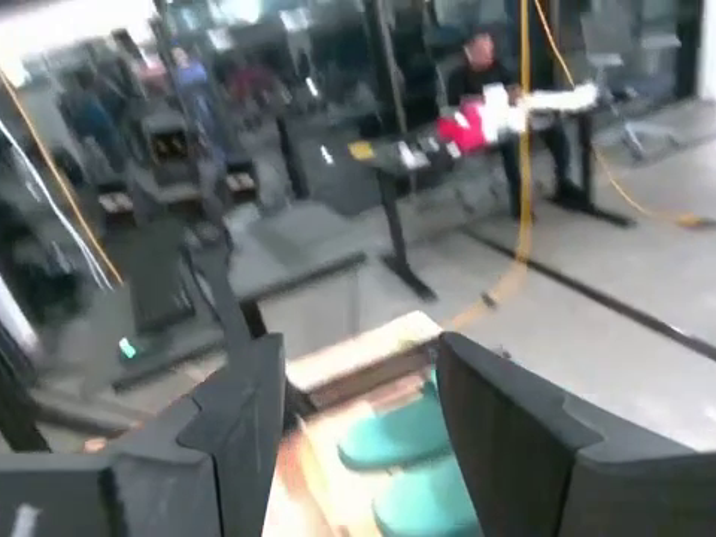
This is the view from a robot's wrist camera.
Depth reading at the surface at 248,35?

3.41 metres

Say which is more distant from the camera: the surface at 692,227 or the surface at 64,437.

the surface at 692,227

How far from the surface at 343,225 is the surface at 64,437?

0.84 metres

From this vantage point, how far off is the surface at 585,351?

2.16 metres

What is the distance between the camera and the surface at 187,23?

3.21 metres

Depth estimate for the surface at 700,345, please.

2.06 metres

How far is the surface at 343,225 from me, looking through this camera?

1.36 metres

